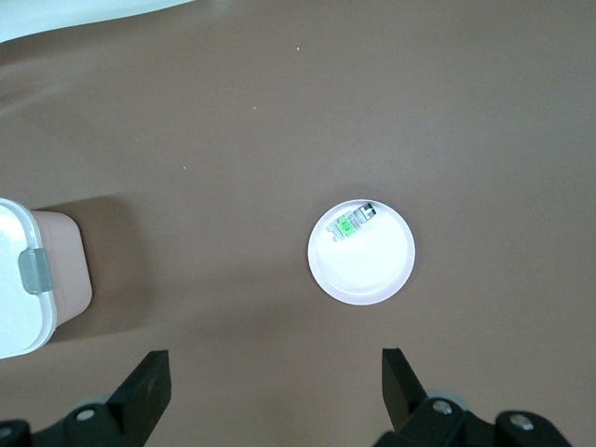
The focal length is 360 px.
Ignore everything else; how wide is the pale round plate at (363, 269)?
18.5cm
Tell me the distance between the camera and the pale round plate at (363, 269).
64.4cm
